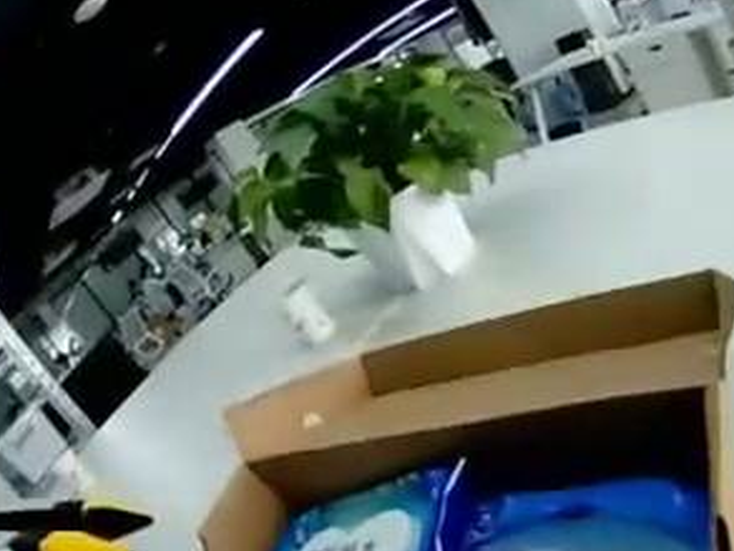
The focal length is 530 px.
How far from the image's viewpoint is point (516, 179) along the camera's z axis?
0.94 m

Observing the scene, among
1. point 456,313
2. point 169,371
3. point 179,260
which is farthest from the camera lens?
point 179,260

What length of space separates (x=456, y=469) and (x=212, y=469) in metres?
0.46

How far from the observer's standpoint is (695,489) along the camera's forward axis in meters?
0.16

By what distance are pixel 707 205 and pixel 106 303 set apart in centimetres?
626.0

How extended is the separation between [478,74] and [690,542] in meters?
0.59

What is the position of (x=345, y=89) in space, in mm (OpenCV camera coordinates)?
(-29, -220, 595)

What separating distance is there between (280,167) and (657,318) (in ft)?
1.58

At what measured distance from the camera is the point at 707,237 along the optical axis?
1.357 ft

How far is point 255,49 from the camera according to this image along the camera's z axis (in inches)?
212.27

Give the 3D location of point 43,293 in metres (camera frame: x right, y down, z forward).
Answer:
(-3.783, -0.042, 5.418)

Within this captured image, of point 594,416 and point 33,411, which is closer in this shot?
point 594,416

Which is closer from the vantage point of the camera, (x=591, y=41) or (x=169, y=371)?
(x=169, y=371)

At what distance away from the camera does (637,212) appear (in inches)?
21.26

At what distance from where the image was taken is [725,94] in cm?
247.4

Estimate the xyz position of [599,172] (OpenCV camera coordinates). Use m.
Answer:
(0.338, -0.170, 0.736)

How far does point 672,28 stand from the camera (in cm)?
248.2

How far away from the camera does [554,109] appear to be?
13.075 feet

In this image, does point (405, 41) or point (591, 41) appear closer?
point (591, 41)

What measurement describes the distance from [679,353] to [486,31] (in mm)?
5780

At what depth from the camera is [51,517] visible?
10.42 inches

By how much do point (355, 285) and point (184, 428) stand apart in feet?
1.22

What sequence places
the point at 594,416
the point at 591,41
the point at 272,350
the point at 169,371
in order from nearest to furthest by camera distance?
the point at 594,416 < the point at 272,350 < the point at 169,371 < the point at 591,41
